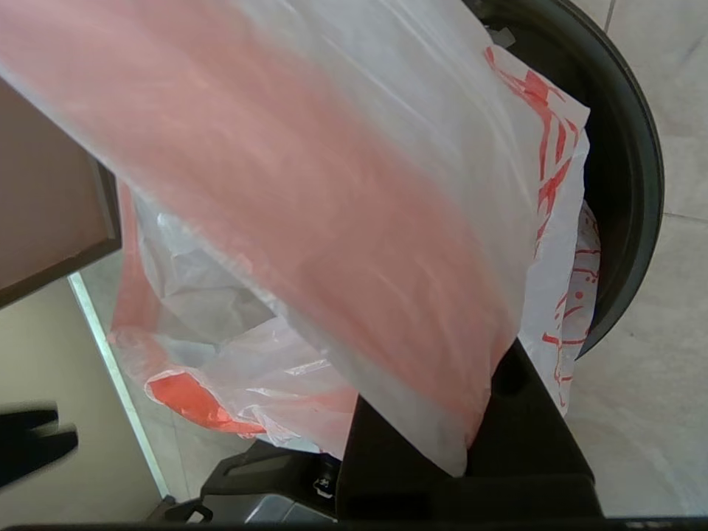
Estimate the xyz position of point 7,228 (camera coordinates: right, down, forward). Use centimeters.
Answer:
(-42.4, -4.6, 61.4)

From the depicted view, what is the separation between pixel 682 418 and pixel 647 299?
16.9 cm

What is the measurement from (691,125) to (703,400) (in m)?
0.327

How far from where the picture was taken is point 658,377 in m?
0.540

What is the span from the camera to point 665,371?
1.751 feet

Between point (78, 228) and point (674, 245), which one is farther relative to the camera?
point (78, 228)

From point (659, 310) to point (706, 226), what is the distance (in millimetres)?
107

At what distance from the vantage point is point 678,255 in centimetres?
48.0

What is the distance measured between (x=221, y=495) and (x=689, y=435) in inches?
22.18

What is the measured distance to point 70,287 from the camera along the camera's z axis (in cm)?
91.6

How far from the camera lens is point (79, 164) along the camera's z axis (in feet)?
2.231

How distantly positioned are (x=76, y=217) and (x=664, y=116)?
2.419 ft

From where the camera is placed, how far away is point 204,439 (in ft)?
3.272

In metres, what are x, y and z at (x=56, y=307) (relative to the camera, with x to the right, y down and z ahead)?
(-0.531, 0.074, 0.888)

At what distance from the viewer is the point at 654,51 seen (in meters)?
0.414

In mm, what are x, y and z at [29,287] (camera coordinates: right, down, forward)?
(-426, 29, 656)

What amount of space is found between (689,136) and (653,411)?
33.5 cm

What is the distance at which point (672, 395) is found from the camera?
542 mm

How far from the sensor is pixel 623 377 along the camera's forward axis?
22.04 inches
